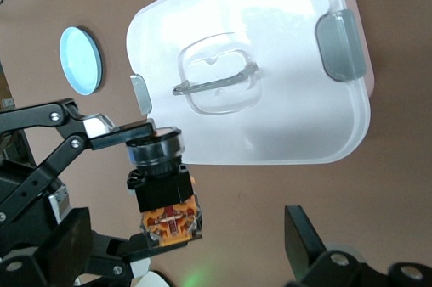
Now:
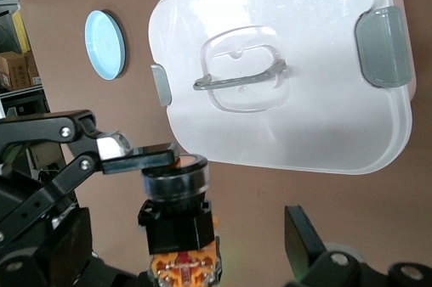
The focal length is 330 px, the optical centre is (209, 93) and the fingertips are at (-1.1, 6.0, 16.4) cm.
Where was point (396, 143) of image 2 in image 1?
[358, 131]
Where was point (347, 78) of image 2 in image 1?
[311, 75]
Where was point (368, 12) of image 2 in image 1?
[326, 15]
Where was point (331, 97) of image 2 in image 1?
[299, 93]
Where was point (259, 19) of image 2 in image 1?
[231, 27]
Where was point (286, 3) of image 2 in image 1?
[254, 11]
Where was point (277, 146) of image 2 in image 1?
[253, 143]
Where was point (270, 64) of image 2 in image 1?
[243, 66]
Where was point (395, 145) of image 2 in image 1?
[356, 133]
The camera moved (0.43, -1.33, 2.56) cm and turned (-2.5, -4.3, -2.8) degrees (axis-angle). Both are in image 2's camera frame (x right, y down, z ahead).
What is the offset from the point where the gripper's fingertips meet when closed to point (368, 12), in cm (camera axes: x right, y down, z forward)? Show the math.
In image 1: (326, 15)
Lens distortion: small
Without the rotation = (326, 15) rotated by (2.5, 4.3, 2.8) degrees = (360, 4)
Parallax in x = 360 − 368 = -8 px, too small to triangulate
Estimated depth ≈ 26.9 cm
Right of the camera ≈ 13.1 cm
Down from the camera ≈ -6.7 cm
Offset = (right, down, depth) − fingertips = (13.1, -6.7, 26.9) − (-1.1, 6.0, 16.4) = (14.2, -12.7, 10.5) cm
If I closed now, would that point be between the fingertips? no
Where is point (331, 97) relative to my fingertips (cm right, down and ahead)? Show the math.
In image 1: (299, 93)
Lens distortion: small
Without the rotation = (299, 93) rotated by (2.5, 4.3, 2.8) degrees = (327, 84)
Parallax in y = 84 − 97 = -13 px
Pixels from centre = 84 − 93 = -9 px
Depth = (focal length × move down − pixels from centre × move ahead) / parallax = (330 × (-1.33) − (-9) × 2.56) / (-13) = (-438.9 − (-23.04)) / (-13) = -415.86 / (-13) = 32.0 cm
Right of the camera = (x − centre x) × depth / focal length = (331 − 209) × 32.0 / 330 = 11.8 cm
Down from the camera = (y − centre y) × depth / focal length = (97 − 93) × 32.0 / 330 = 0.4 cm
Offset = (right, down, depth) − fingertips = (11.8, 0.4, 32.0) − (-1.1, 6.0, 16.4) = (12.9, -5.6, 15.6) cm
If I closed now, would that point be between the fingertips? no
